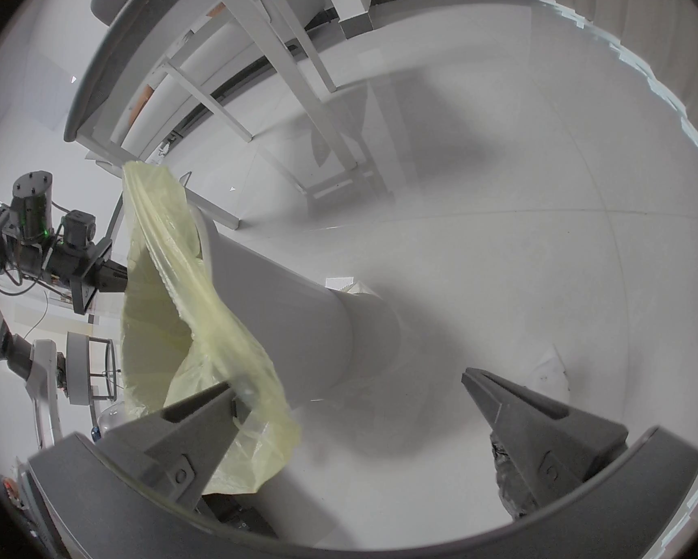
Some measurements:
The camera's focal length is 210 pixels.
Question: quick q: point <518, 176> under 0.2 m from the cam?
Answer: nope

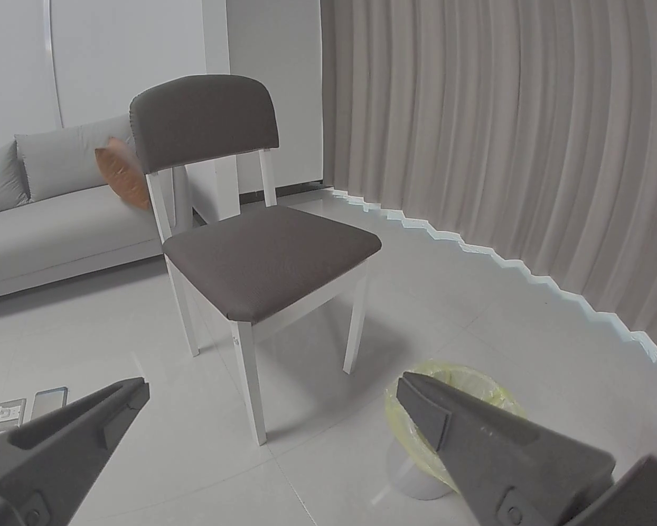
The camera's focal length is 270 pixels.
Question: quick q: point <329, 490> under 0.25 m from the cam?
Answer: nope

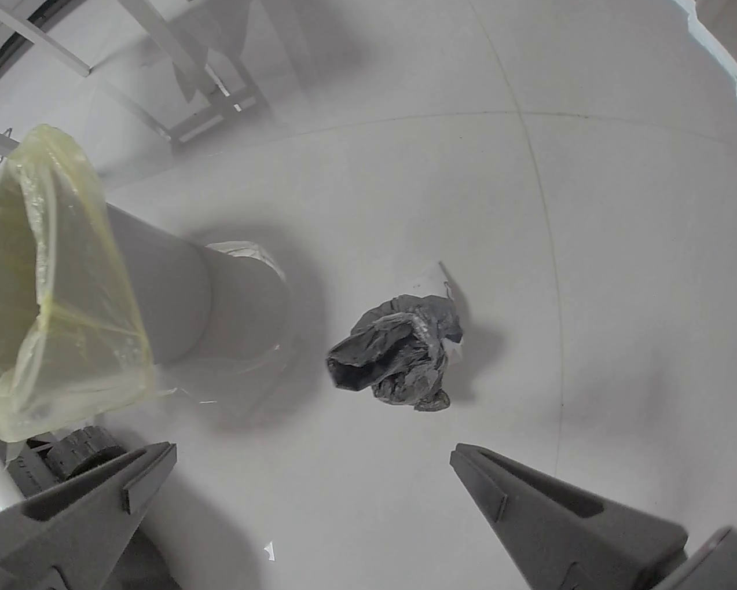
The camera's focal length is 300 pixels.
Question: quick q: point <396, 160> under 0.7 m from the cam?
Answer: yep

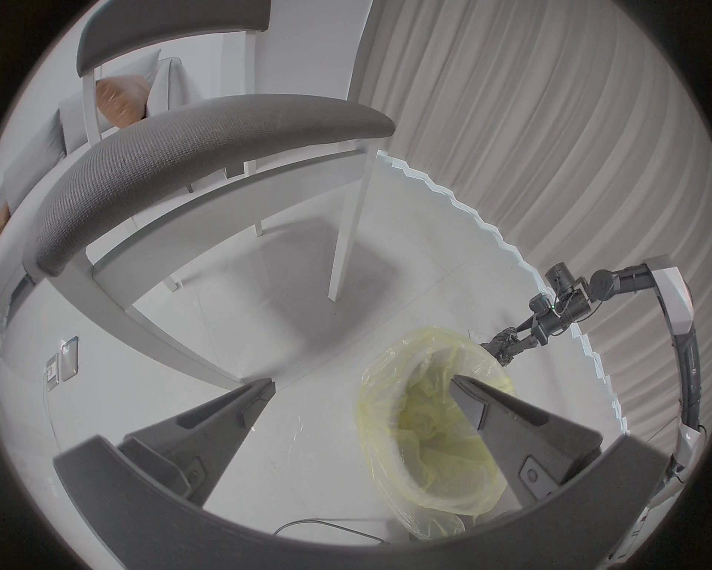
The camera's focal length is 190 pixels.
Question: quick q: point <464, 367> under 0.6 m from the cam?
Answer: yep

